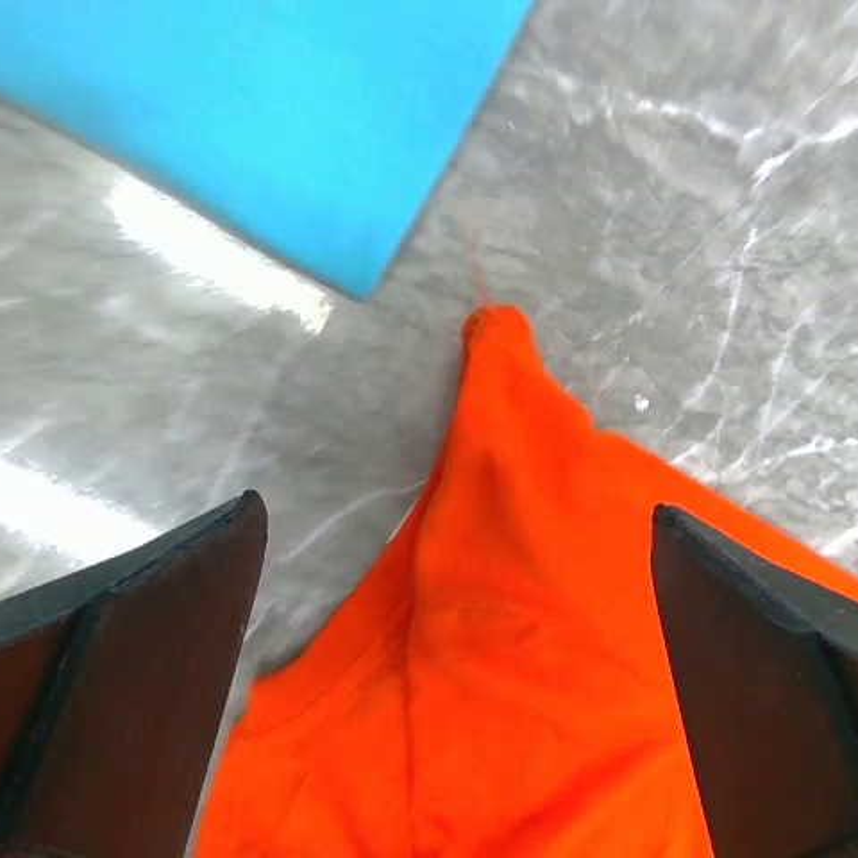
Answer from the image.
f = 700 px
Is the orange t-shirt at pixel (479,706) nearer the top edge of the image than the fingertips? No.
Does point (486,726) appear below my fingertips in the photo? Yes.
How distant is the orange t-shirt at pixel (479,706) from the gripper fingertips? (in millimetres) Around 165 millimetres, I'd say.
